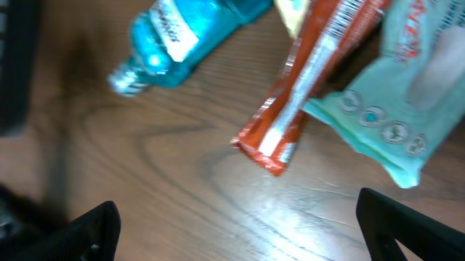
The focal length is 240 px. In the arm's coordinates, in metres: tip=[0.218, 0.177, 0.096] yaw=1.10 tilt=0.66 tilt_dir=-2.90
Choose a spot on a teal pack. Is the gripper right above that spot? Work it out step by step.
Teal pack: pixel (394, 114)
Where the gripper would land: (291, 179)
Offset right in the image ≈ 0.066 m
Offset up in the image ≈ 0.045 m
Image right, in the arm's axes = (cos(yaw), sin(yaw)) = (cos(1.10), sin(1.10)) = (0.454, 0.891)
Image up, in the arm's axes = (-sin(yaw), cos(yaw)) = (-0.891, 0.454)
Move = offset right * image right + offset up * image up = 0.066 * (0.454, 0.891) + 0.045 * (-0.891, 0.454) = (-0.010, 0.079) m
New position = tip + move = (0.218, 0.177) + (-0.010, 0.079) = (0.208, 0.256) m
Length of the move = sqrt((-0.010)^2 + 0.079^2) = 0.080 m
Lined up (within 0.02 m)? 0.080 >= 0.02, so no
